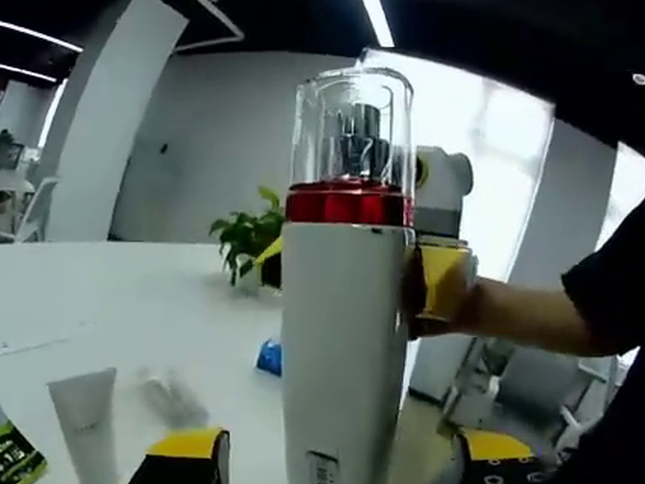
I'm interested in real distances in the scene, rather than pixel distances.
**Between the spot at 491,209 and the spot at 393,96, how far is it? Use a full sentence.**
The distance of the spot at 393,96 from the spot at 491,209 is about 2.50 metres.

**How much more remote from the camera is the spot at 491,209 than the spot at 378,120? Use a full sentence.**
The extra depth of the spot at 491,209 over the spot at 378,120 is 2.14 metres.

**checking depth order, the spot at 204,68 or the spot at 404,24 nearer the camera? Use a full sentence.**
Between the spot at 204,68 and the spot at 404,24, the one that comes first in depth is the spot at 404,24.

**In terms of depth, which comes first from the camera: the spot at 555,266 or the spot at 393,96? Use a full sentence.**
Between the spot at 555,266 and the spot at 393,96, the one more in the foreground is the spot at 393,96.

